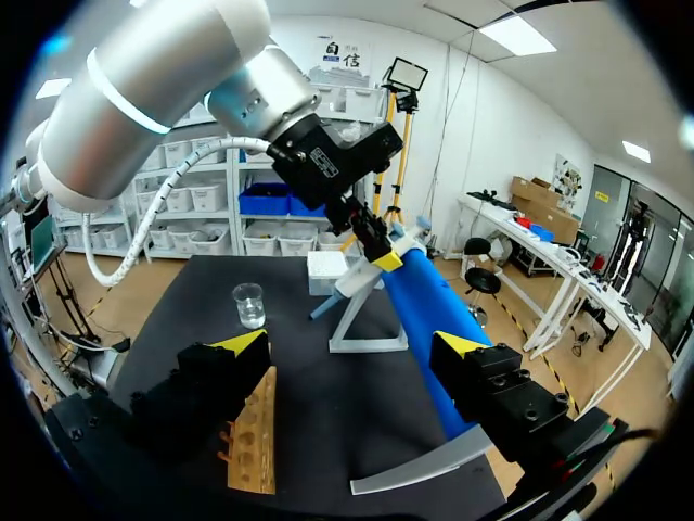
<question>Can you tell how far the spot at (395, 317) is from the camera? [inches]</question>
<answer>21.2 inches</answer>
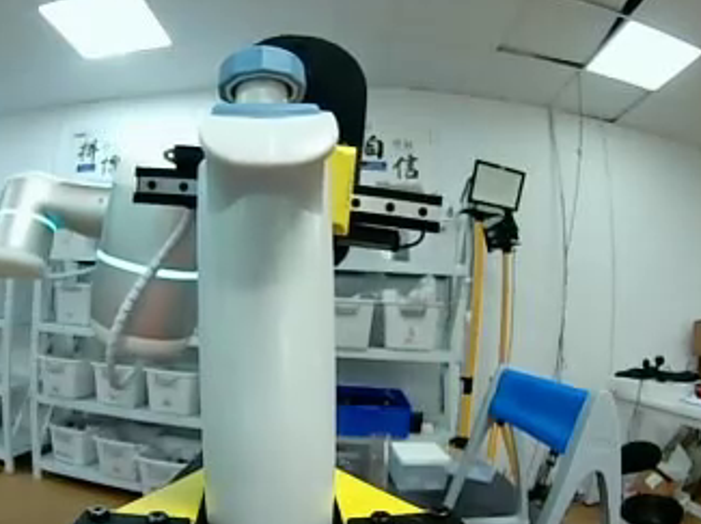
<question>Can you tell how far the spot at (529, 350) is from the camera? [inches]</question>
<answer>106.5 inches</answer>
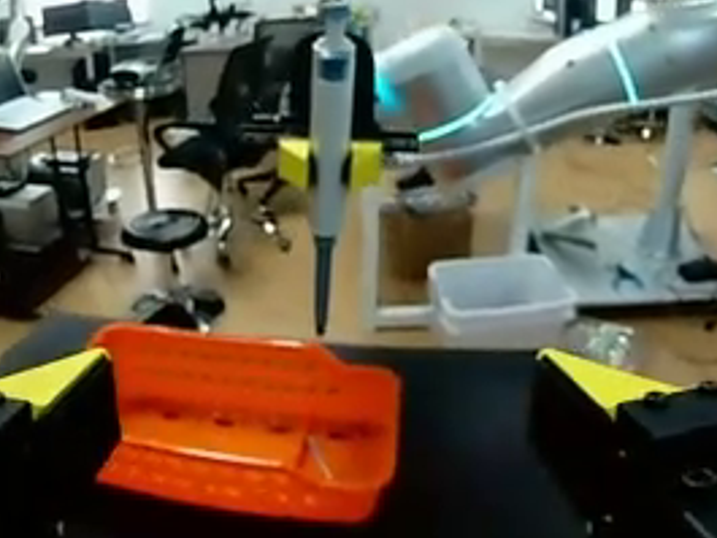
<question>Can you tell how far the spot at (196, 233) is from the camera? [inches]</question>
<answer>76.0 inches</answer>
